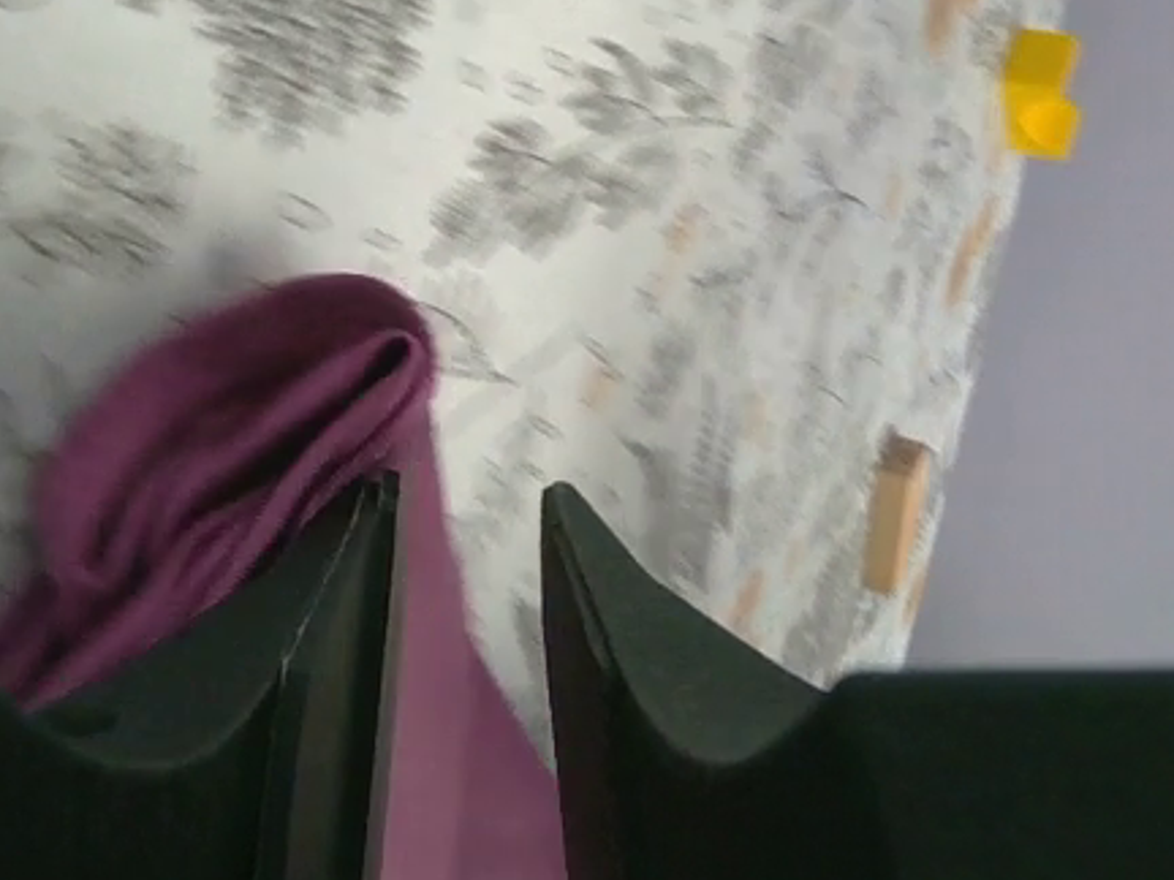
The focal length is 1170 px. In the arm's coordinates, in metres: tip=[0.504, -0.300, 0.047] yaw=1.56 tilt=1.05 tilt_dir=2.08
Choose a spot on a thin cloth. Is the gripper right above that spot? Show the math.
Thin cloth: at (267, 403)
Where the gripper would land: (298, 436)
Error right in the image ≈ -0.013 m
Error up in the image ≈ 0.013 m
Image right, in the arm's axes = (cos(yaw), sin(yaw)) = (cos(1.56), sin(1.56)) = (0.011, 1.000)
Image up, in the arm's axes = (-sin(yaw), cos(yaw)) = (-1.000, 0.011)
Move = error right * image right + error up * image up = -0.013 * (0.011, 1.000) + 0.013 * (-1.000, 0.011) = (-0.013, -0.013) m
Target = tip + move = (0.504, -0.300) + (-0.013, -0.013) = (0.491, -0.313) m
Length of the move = sqrt((-0.013)^2 + (-0.013)^2) = 0.018 m
Lined up (within 0.02 m)? 0.018 < 0.02, so yes
